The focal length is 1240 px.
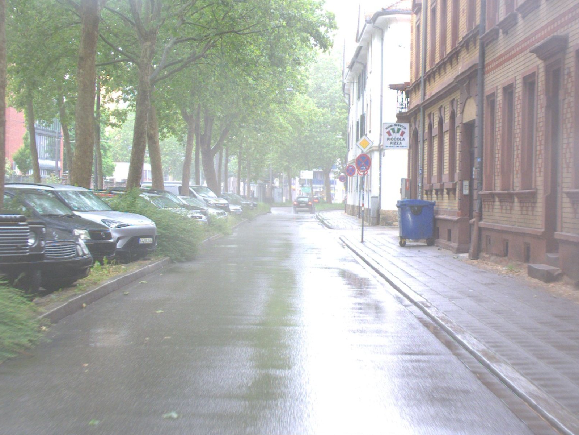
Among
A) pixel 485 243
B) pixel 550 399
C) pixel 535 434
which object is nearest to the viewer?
pixel 535 434

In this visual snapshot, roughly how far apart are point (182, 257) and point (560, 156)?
9.54 meters

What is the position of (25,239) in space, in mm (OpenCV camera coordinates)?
(-3046, 245, 14339)

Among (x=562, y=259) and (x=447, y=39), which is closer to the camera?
(x=562, y=259)

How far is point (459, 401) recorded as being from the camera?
363 inches

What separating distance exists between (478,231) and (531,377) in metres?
19.8

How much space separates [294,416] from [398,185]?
4899 cm

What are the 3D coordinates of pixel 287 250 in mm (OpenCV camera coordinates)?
(-53, 876, 33121)

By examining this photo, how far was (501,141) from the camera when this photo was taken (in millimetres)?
26756

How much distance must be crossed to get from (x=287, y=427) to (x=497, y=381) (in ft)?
8.83

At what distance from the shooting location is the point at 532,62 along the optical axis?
75.6ft

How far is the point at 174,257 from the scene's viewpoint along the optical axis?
86.6 ft

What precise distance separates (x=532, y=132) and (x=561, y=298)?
6.15 m

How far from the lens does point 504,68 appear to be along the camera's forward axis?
26.1 m

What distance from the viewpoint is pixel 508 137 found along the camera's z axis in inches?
1004

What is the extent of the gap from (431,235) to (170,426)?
2712 cm

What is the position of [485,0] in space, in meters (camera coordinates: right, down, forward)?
(4.47, -4.90, 28.18)

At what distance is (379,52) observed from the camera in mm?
64677

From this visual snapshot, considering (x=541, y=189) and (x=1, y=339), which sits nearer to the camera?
(x=1, y=339)

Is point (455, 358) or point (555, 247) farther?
point (555, 247)

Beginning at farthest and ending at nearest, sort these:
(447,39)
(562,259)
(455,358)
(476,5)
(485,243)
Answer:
(447,39)
(476,5)
(485,243)
(562,259)
(455,358)

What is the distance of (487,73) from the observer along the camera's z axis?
91.1ft

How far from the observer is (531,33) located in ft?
75.2
